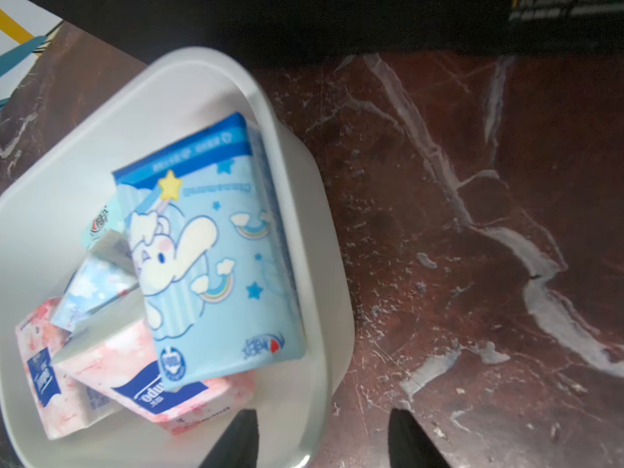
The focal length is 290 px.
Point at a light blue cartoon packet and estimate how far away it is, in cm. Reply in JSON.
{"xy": [196, 196], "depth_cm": 9.1}
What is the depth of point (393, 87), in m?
0.144
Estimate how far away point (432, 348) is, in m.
0.140
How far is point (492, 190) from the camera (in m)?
0.127
